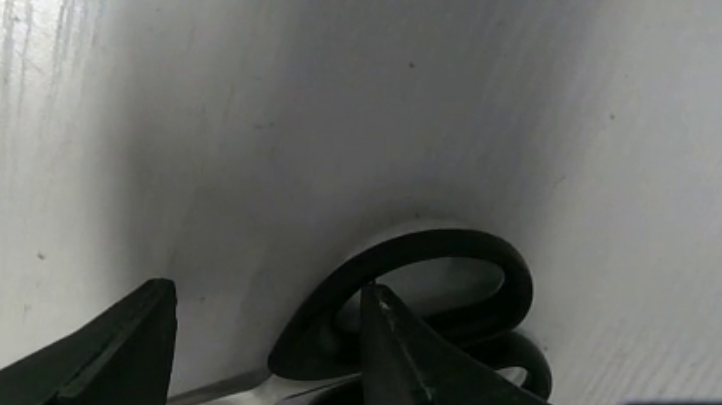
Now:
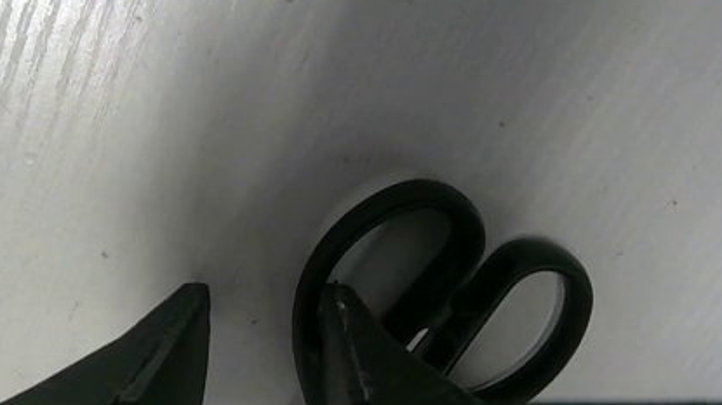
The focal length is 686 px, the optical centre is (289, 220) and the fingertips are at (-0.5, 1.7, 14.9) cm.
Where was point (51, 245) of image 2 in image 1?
out of view
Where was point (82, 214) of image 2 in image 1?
[12, 222]
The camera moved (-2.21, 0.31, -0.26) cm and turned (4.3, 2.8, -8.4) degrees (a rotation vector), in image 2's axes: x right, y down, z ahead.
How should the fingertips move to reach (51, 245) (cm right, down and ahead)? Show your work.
In image 1: out of view, so can't triangulate
Estimated depth: about 14.3 cm
Right of the camera = (x - centre x) * depth / focal length = (51 - 289) * 14.3 / 686 = -5.0 cm
Down from the camera = (y - centre y) * depth / focal length = (245 - 220) * 14.3 / 686 = 0.5 cm
Offset = (right, down, depth) - fingertips = (-5.0, 0.5, 14.3) - (-0.5, 1.7, 14.9) = (-4.5, -1.2, -0.6) cm
Between the fingers? maybe
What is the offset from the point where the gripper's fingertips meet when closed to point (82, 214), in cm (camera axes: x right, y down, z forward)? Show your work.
In image 1: (12, 222)
Lens distortion: small
With the camera's turn undone = (12, 222) rotated by (-4.3, -2.8, 8.4) degrees = (-29, 230)
Shift in x = -29 - 82 = -111 px
Pixels from centre = -29 - 289 = -318 px
Depth = (focal length * move right - pixels from centre * move ahead) / shift = (686 * (-2.21) - (-318) * (-0.26)) / (-111) = (-1516.06 - 82.68) / (-111) = -1598.74 / (-111) = 14.4 cm
Right of the camera = (x - centre x) * depth / focal length = (82 - 289) * 14.4 / 686 = -4.3 cm
Down from the camera = (y - centre y) * depth / focal length = (214 - 220) * 14.4 / 686 = -0.1 cm
Offset = (right, down, depth) - fingertips = (-4.3, -0.1, 14.4) - (-0.5, 1.7, 14.9) = (-3.8, -1.8, -0.5) cm
Between the fingers? maybe
